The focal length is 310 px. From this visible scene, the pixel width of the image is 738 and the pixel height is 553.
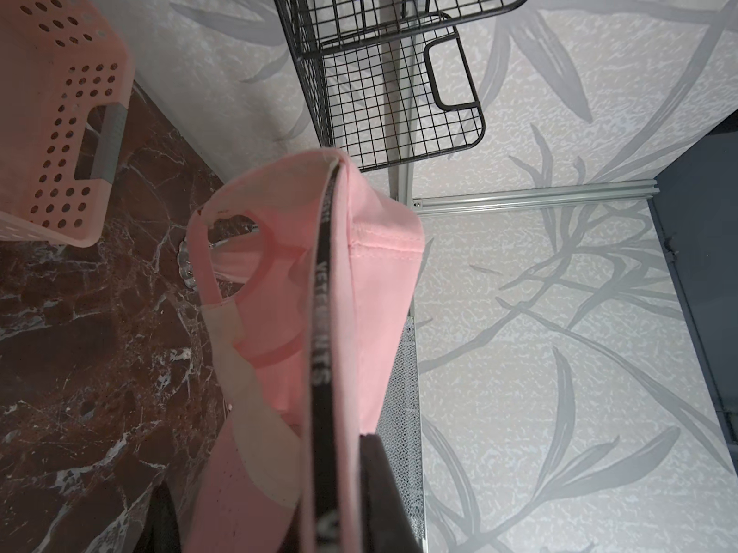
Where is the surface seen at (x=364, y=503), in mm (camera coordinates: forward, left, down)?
(65, 1, 44)

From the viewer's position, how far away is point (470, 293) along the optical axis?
2.457 feet

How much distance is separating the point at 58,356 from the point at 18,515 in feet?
0.429

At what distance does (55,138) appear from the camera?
28.2 cm

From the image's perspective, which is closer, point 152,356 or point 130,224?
point 130,224

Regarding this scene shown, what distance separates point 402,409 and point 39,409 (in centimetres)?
56.0

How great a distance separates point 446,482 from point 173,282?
62.2 cm

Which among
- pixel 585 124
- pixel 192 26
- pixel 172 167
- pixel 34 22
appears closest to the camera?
pixel 34 22

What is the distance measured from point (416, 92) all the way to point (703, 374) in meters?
0.774

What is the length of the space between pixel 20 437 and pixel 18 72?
316 mm

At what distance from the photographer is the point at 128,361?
0.384 metres

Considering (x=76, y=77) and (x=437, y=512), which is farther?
(x=437, y=512)

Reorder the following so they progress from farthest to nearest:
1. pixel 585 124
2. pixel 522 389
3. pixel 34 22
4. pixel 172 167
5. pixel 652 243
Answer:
1. pixel 652 243
2. pixel 522 389
3. pixel 585 124
4. pixel 172 167
5. pixel 34 22

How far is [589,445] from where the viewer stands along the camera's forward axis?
25.53 inches

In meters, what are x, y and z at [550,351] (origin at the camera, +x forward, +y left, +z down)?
(0.703, -0.391, 0.153)

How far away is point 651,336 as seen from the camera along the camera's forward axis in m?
0.701

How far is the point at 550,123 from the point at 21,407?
2.679 feet

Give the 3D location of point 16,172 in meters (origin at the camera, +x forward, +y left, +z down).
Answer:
(0.262, 0.320, -0.089)

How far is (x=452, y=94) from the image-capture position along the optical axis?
1.708ft

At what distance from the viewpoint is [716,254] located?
2.222ft

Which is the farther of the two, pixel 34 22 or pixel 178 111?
pixel 178 111

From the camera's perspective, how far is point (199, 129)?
1.755ft

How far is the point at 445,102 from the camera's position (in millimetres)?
532
